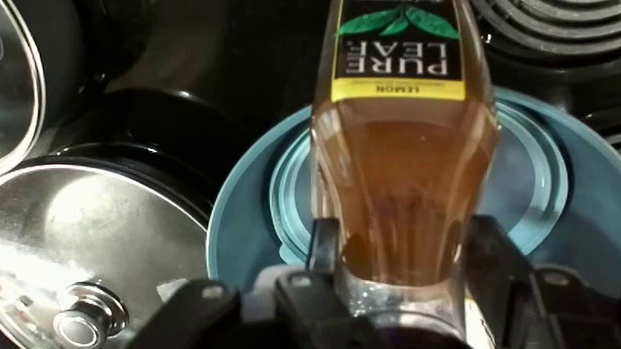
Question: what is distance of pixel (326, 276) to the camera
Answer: 13.3 cm

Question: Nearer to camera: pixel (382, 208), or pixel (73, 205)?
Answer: pixel (382, 208)

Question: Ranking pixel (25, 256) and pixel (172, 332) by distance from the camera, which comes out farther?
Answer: pixel (25, 256)

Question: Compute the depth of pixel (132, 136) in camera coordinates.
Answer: 52.4 cm

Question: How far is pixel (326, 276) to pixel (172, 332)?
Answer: 4.1 cm

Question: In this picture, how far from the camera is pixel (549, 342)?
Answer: 10.8 cm

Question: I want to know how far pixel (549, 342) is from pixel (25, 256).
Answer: 54.8 cm

